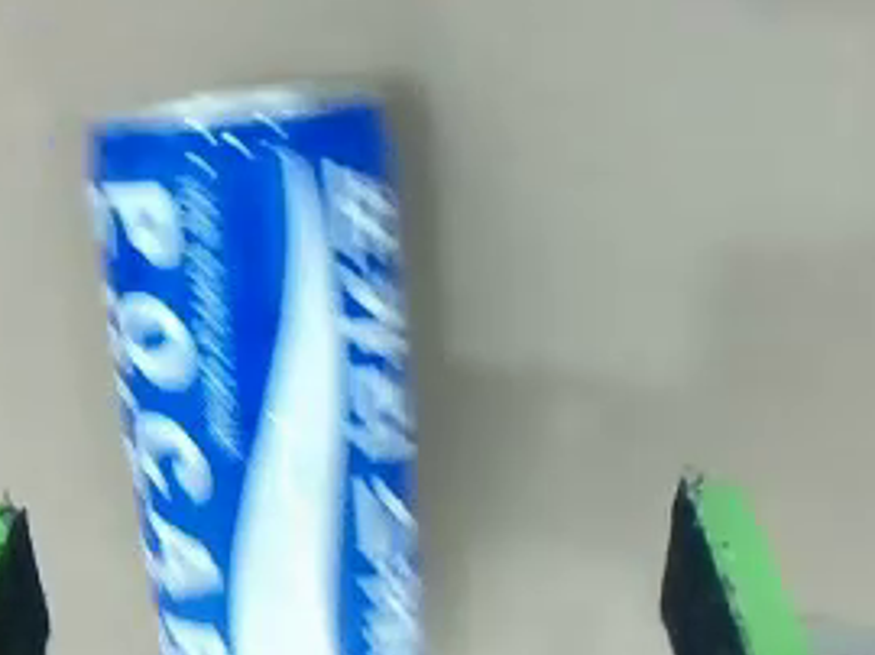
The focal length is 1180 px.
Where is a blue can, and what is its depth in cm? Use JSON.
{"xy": [244, 215], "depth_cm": 18.9}
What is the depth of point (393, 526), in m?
0.21
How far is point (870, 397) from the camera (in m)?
0.20
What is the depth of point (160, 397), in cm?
19.8
